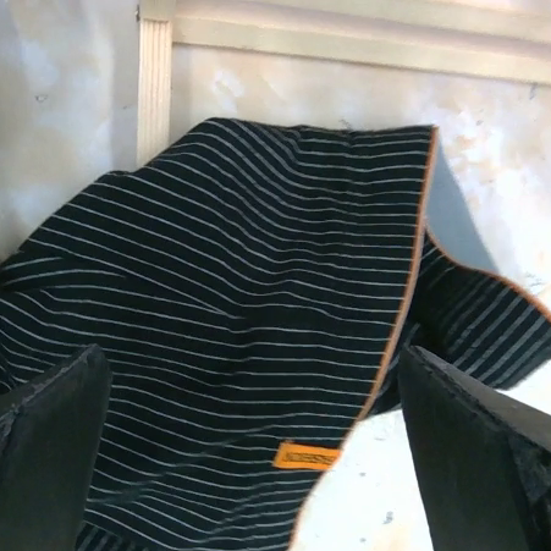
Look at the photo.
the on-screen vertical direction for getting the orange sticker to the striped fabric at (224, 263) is up
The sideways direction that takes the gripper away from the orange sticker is left.
